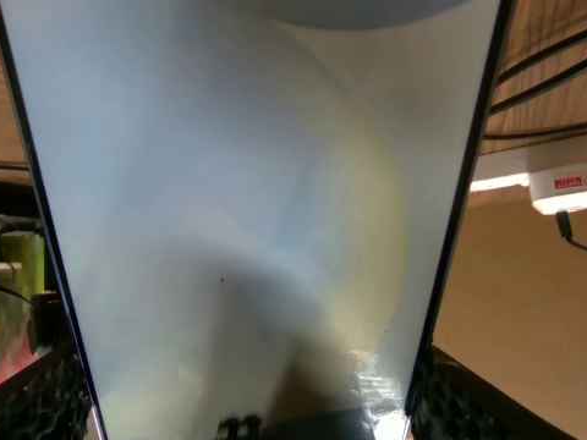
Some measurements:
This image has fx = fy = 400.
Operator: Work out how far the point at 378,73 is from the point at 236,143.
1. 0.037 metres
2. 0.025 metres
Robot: 2.
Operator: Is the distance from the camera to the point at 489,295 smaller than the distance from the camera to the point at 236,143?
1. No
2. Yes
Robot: 1.
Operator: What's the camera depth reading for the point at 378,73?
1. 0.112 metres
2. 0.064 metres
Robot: 2.
